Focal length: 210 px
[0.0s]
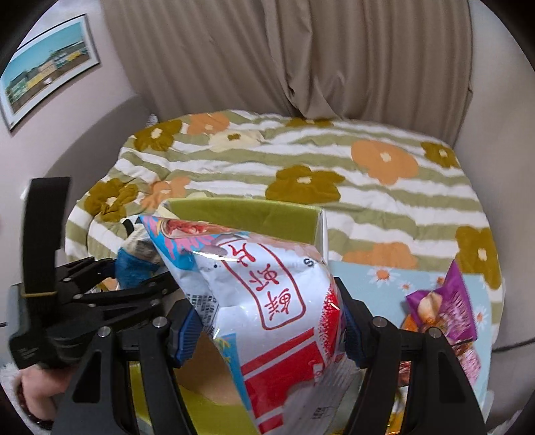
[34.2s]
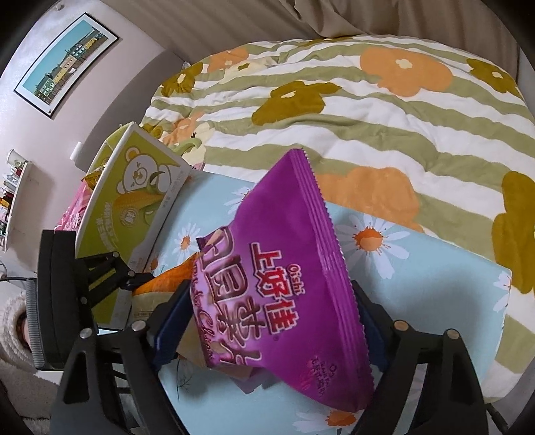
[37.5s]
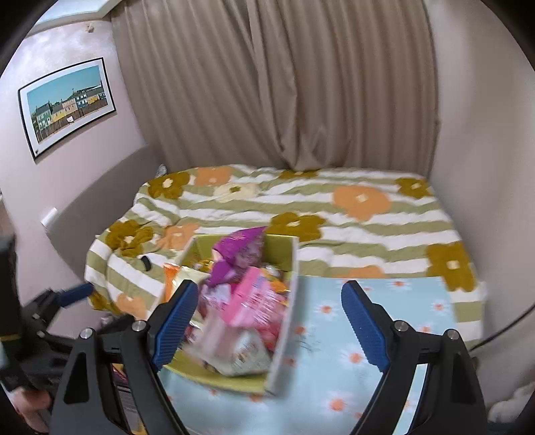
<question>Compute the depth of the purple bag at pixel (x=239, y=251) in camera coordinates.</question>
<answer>roughly 35.5 cm</answer>
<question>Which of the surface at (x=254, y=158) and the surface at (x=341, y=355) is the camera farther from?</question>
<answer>the surface at (x=254, y=158)</answer>
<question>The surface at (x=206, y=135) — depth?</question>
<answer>roughly 124.2 cm</answer>
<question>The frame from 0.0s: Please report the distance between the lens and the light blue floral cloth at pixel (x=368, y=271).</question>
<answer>roughly 30.5 cm</answer>
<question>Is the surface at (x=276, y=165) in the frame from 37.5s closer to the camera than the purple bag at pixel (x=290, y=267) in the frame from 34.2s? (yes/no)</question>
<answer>no</answer>
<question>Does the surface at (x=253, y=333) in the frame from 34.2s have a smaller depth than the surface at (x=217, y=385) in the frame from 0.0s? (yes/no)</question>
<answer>yes</answer>
